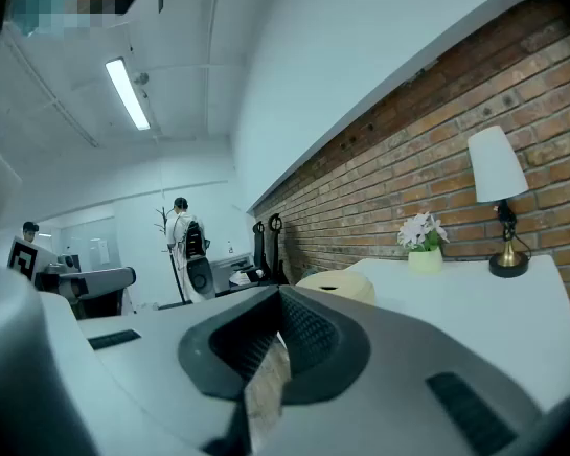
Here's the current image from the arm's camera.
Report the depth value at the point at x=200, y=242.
about 186 centimetres
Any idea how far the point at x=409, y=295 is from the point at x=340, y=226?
about 62 centimetres
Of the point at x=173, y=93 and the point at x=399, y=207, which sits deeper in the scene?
the point at x=173, y=93
